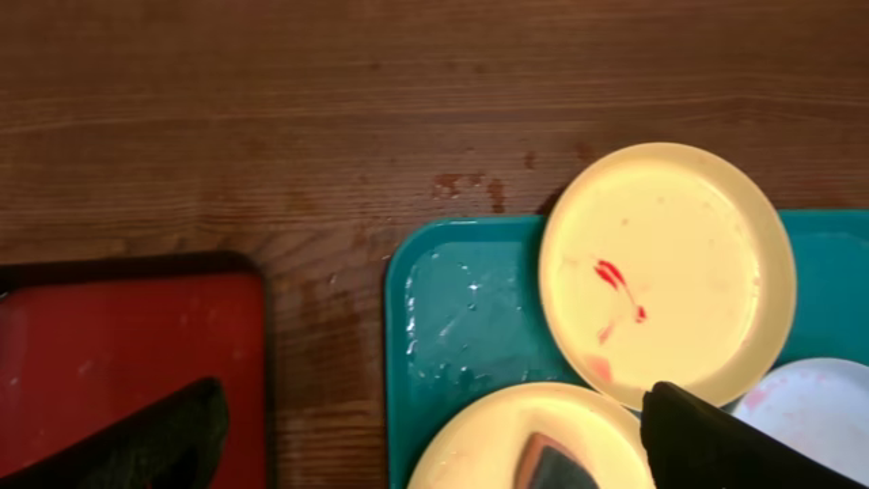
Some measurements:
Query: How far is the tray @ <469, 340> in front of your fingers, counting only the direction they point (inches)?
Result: about 7.0 inches
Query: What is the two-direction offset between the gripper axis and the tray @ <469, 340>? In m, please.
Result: right by 0.023 meters; down by 0.123 meters
